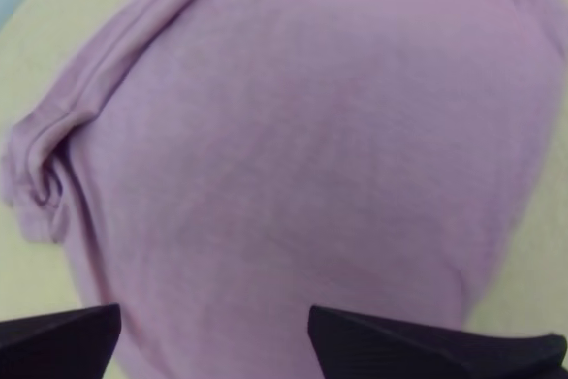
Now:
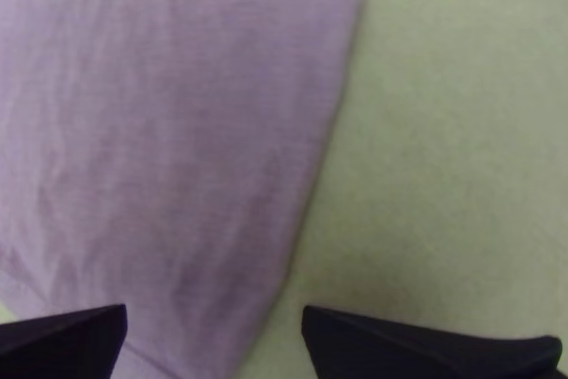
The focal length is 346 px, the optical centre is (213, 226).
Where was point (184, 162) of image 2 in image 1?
hidden
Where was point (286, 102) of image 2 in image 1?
[426, 315]
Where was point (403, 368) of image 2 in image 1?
on the gripper
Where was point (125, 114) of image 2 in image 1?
[306, 276]
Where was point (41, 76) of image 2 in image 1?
[228, 193]
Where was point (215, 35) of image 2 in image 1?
[396, 238]
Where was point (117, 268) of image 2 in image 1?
out of view
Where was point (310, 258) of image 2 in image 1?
out of view
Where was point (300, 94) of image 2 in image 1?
[437, 312]
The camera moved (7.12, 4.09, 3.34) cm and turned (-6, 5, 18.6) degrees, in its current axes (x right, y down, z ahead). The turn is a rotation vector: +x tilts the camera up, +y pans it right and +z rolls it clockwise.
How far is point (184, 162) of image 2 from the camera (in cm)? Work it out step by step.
Match in image 1: hidden, so can't triangulate
Depth ≈ 13.1 cm
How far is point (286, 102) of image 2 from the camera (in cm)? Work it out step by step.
Match in image 1: (426, 315)
Lens distortion: too large to triangulate
Depth ≈ 12.1 cm
